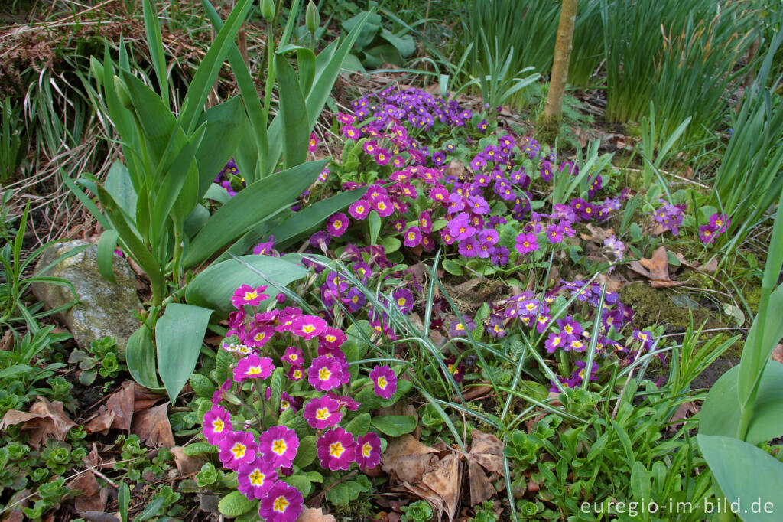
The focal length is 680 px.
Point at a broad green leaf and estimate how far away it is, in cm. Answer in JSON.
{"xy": [251, 208], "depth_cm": 83.1}
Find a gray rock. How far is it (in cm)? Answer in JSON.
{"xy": [91, 295], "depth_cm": 83.0}
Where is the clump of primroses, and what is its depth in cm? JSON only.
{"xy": [452, 184], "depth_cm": 108.0}
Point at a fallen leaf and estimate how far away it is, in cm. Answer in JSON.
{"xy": [655, 269], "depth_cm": 102.5}
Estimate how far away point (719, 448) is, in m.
0.530
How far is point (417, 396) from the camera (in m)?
0.794
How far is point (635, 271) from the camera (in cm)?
102.6
